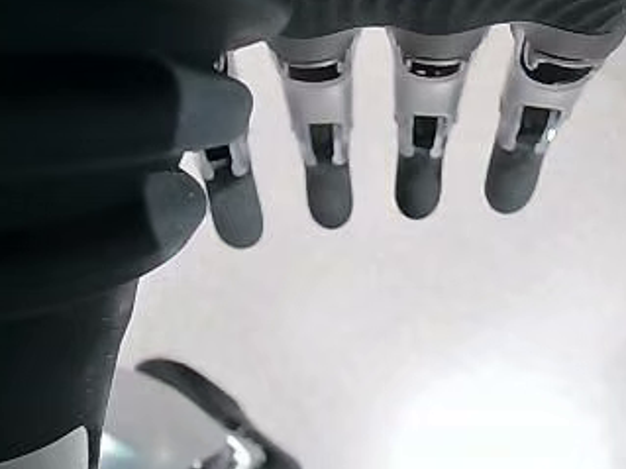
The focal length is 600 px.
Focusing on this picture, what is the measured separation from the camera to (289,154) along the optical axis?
1.982ft

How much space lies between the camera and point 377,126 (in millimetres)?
598

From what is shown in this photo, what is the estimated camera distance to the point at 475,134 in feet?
1.934

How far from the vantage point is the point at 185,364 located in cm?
59.1

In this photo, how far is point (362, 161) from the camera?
594 mm

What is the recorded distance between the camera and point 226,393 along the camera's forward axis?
57.7 cm

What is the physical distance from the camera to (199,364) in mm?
589
